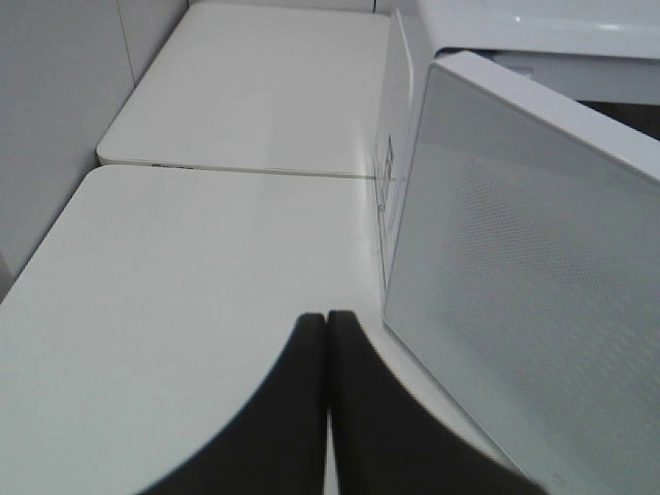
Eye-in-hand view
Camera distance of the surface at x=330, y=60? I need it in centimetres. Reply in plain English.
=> 87.8 centimeters.
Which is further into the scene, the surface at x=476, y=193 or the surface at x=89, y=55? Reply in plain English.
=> The surface at x=89, y=55 is farther.
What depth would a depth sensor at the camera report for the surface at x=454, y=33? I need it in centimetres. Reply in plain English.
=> Looks like 30.4 centimeters.
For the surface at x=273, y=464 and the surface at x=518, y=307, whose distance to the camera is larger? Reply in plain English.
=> The surface at x=518, y=307, by depth.
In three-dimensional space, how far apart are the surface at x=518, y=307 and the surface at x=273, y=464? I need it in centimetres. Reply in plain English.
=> Best guess: 27.7 centimeters.
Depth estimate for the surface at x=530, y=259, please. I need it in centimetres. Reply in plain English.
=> Around 29.1 centimeters.
